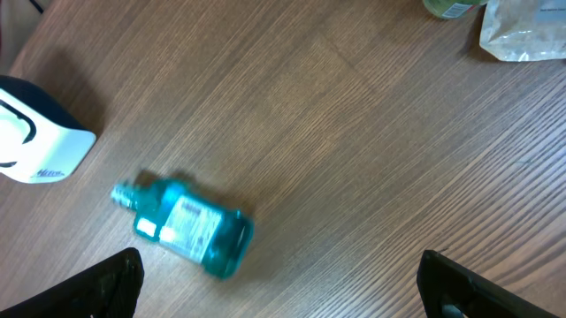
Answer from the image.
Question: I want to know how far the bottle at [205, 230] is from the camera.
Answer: approximately 12.9 in

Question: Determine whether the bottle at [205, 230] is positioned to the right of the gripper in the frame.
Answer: nope

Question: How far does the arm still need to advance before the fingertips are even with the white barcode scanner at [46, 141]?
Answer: approximately 8.8 in

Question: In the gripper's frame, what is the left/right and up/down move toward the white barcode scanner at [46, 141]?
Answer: left by 10.3 in / down by 1.7 in

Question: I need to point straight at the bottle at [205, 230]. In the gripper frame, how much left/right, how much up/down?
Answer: left by 3.4 in / down by 5.5 in

